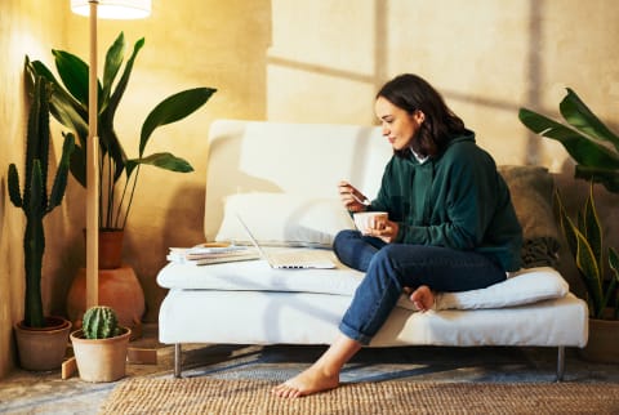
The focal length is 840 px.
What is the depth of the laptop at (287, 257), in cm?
290.0
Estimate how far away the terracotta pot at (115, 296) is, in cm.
335.5
